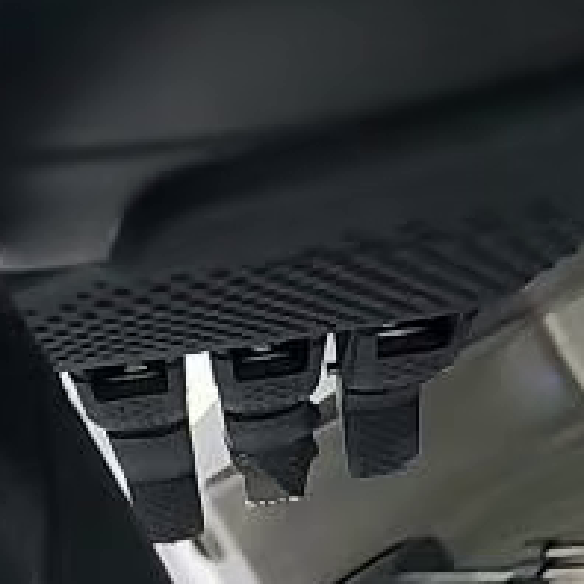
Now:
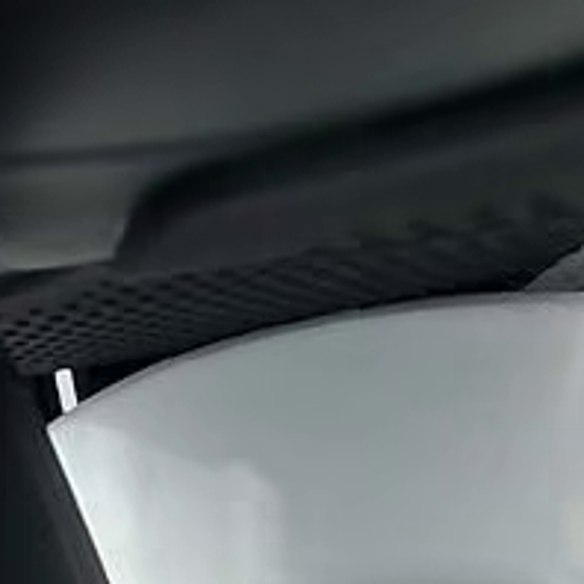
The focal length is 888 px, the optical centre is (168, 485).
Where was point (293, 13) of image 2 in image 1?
on the gripper
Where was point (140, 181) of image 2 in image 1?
on the gripper
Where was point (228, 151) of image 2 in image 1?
on the gripper
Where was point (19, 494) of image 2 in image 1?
on the gripper
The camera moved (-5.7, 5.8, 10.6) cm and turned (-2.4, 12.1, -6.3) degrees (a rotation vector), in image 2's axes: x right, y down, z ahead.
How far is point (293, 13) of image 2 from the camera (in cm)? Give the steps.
In image 1: it moves with the camera, so can't triangulate
Depth: about 5.4 cm
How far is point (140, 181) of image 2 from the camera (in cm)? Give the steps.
In image 1: it moves with the camera, so can't triangulate
Depth: about 6.2 cm
